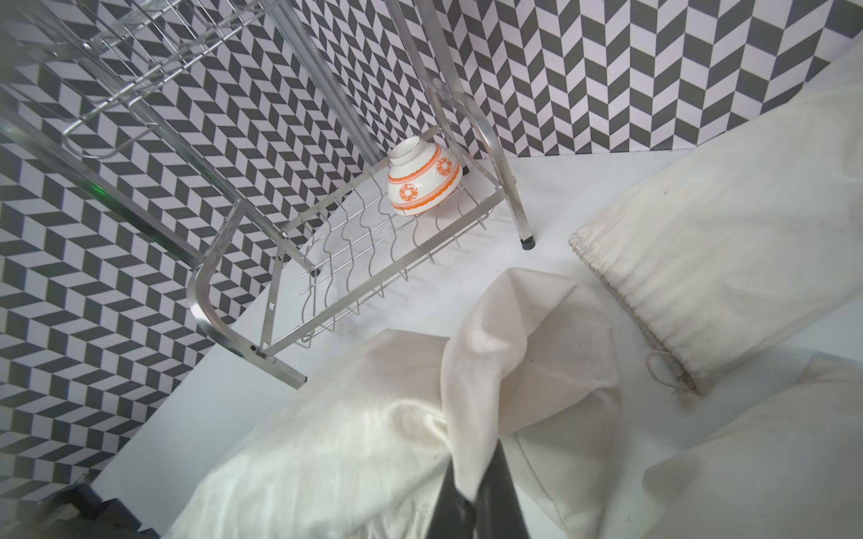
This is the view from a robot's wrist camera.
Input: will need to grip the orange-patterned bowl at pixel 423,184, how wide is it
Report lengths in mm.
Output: 106mm
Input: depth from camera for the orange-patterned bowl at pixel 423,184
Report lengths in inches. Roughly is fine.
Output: 16in
